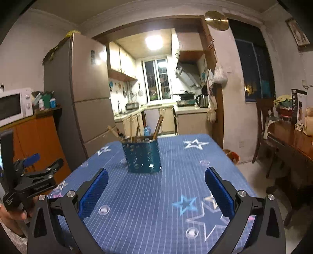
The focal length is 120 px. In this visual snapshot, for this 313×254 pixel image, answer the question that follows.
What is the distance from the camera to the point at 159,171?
0.470 m

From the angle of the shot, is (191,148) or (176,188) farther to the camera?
(191,148)

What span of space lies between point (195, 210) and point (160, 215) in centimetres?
9.2

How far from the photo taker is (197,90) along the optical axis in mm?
2342

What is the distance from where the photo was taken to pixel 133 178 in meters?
0.443

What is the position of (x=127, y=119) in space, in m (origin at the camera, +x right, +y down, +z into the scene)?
(-0.474, -0.235, 1.967)

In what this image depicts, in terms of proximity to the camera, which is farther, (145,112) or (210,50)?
(145,112)

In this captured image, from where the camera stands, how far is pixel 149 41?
6.715 feet

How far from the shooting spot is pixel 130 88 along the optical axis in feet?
11.168

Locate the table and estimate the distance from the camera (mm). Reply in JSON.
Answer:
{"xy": [176, 195], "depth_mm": 326}

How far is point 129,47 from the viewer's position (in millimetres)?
2237

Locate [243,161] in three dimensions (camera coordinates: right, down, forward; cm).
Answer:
(132.7, 42.5, 142.7)

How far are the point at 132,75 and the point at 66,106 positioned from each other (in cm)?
234.0

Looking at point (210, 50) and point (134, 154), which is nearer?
point (134, 154)

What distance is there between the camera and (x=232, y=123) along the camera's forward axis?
51.18 inches

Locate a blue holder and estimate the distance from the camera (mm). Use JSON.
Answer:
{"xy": [142, 156], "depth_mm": 443}

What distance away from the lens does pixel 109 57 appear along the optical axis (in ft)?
5.476

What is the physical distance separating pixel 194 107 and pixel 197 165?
1510 mm

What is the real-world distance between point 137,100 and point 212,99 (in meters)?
2.551
